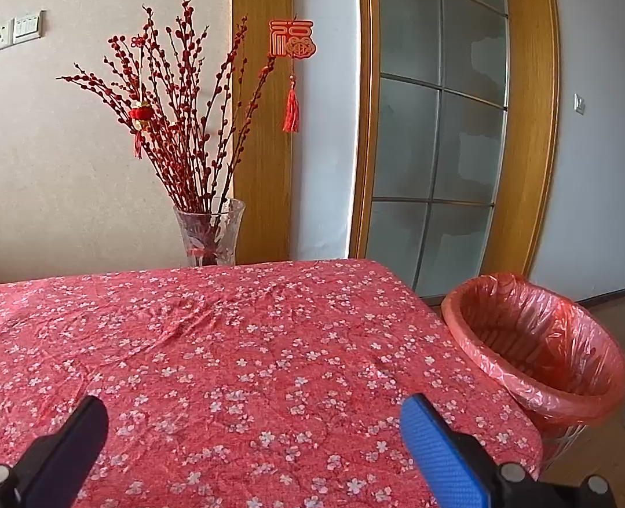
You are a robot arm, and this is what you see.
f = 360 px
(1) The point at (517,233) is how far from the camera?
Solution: Roughly 153.0 cm.
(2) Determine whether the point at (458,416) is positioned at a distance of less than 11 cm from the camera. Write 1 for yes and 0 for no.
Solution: 0
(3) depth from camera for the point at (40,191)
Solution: Roughly 75.7 cm.
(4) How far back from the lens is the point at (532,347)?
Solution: Roughly 49.3 cm.
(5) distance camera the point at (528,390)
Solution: Roughly 27.4 cm.
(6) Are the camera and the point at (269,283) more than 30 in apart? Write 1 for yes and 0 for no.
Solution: 0
